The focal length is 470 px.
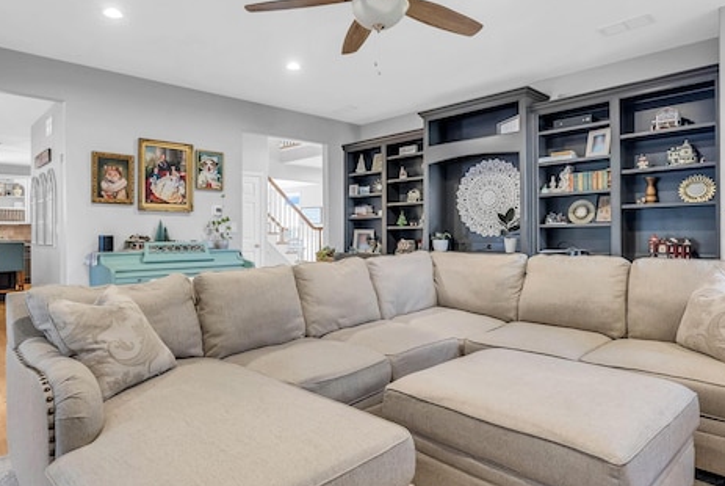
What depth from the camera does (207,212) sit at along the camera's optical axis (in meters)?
5.27

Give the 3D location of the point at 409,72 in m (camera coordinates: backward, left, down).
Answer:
(-4.73, -0.45, -1.69)

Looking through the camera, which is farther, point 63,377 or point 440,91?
point 440,91

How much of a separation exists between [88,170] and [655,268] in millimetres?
4663

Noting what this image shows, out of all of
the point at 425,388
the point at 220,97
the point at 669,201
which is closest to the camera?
the point at 425,388

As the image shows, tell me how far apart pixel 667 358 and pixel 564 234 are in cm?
291

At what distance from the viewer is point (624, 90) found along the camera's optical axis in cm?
439

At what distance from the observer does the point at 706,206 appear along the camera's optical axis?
13.9 feet

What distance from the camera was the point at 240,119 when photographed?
18.2ft

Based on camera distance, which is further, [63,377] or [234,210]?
[234,210]

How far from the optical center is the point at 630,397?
1786 mm

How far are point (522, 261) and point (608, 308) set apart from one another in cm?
67

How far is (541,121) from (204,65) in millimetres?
3451

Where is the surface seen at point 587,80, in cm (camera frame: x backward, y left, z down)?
(-481, -221, -160)

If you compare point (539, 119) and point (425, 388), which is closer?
point (425, 388)

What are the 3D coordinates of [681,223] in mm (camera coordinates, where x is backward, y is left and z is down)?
(-4395, -2814, -175)

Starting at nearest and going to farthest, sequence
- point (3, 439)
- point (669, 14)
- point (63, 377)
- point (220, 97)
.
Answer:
point (63, 377) < point (3, 439) < point (669, 14) < point (220, 97)

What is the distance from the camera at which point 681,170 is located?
4.27m

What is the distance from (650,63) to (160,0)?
4177mm

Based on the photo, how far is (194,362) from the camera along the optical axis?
2.14 metres

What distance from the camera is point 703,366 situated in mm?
2229

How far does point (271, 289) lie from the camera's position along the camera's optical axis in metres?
2.60

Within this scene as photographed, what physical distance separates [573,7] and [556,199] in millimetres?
2144
